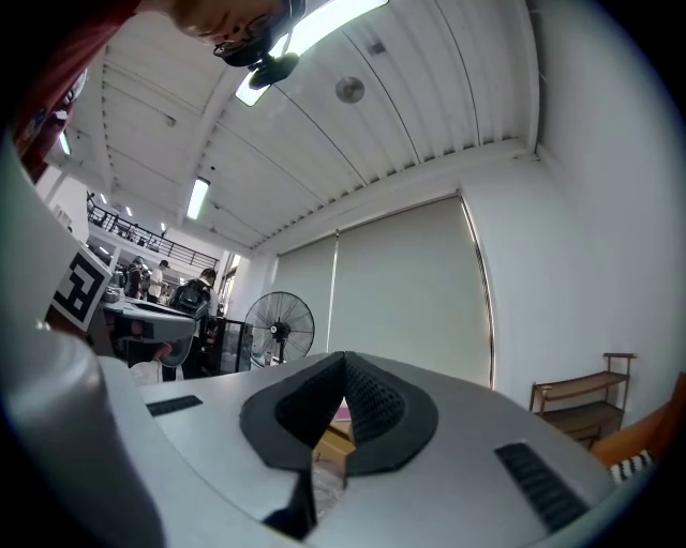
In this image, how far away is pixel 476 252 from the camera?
4.184 feet

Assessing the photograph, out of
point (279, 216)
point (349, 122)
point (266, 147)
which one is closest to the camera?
point (349, 122)

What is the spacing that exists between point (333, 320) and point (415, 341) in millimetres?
1043

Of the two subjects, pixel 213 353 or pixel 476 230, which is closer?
pixel 476 230

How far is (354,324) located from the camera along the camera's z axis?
6.041ft

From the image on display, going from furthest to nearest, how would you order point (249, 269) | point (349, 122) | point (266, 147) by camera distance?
1. point (249, 269)
2. point (266, 147)
3. point (349, 122)

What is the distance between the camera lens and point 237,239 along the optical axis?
359.9 cm

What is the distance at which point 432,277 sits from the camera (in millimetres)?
1476

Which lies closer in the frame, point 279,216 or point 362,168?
point 362,168

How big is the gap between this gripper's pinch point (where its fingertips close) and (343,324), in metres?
1.92

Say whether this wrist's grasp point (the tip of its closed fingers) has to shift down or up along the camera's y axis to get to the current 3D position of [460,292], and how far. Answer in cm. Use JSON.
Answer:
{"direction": "down", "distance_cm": 13.9}

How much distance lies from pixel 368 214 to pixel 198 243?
29.447 ft

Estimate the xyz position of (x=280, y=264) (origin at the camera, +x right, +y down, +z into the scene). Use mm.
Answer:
(-1414, -148, 3406)

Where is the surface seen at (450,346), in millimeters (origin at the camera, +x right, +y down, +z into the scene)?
(925, 652, 1181)

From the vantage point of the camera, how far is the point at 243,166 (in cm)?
172.5

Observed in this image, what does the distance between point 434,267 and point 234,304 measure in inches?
196.89

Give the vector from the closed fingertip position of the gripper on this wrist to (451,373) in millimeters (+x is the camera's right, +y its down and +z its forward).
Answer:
(928, 820, 989)

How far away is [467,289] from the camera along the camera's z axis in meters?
1.24

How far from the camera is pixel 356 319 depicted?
1.85 metres

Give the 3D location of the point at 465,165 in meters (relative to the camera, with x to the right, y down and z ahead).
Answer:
(1.287, -1.131, 1.283)

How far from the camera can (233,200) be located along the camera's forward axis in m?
2.33

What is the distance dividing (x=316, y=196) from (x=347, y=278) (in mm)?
1334

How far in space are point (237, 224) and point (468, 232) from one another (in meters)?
3.94

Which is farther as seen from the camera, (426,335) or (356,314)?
(356,314)

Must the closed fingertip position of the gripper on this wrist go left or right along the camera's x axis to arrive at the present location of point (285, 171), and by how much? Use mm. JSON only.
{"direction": "left", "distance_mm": 768}

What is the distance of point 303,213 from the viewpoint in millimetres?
2690

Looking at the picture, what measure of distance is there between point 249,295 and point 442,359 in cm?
394.7
